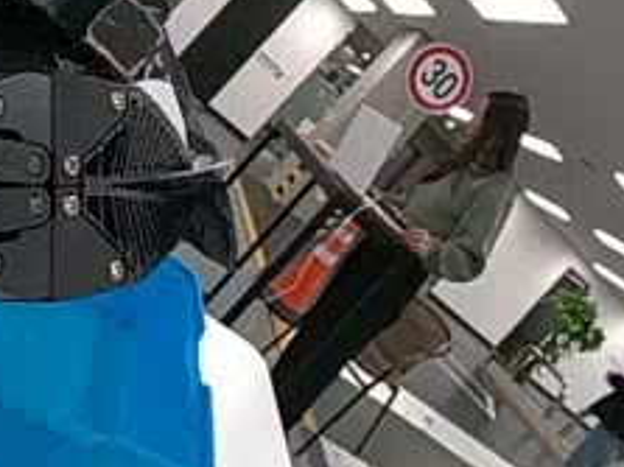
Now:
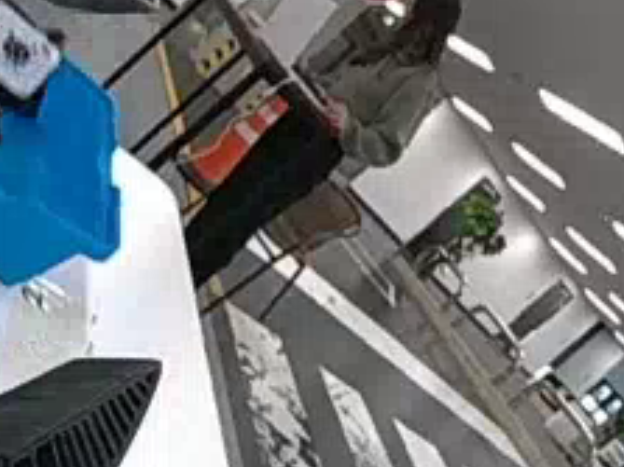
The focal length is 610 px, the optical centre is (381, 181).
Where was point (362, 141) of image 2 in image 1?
[444, 259]
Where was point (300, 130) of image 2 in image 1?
[381, 255]
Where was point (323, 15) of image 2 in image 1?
[389, 139]
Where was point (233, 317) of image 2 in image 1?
[329, 453]
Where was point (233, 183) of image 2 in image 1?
[320, 311]
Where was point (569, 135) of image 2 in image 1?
out of view
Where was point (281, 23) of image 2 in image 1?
[349, 150]
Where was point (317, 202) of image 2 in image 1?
[404, 323]
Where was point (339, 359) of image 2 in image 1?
out of view
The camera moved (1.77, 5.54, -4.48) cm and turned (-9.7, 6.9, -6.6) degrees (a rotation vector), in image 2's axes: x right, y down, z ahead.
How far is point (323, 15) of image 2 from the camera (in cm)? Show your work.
In image 1: (389, 139)
Lens distortion: small
Without the rotation = (389, 139) rotated by (9.7, -6.9, 6.6) degrees = (326, 30)
Parallax in y = 30 - 15 = 15 px
Pixels from centre = 30 - 181 = -151 px
Depth = (focal length × move down - pixels from centre × move ahead) / parallax = (610 × 5.54 - (-151) × (-4.48)) / 15 = (3379.4 - 676.48) / 15 = 2702.92 / 15 = 180.2 cm
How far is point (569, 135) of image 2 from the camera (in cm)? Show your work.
In image 1: out of view, so can't triangulate
Estimated depth ≈ 651.8 cm
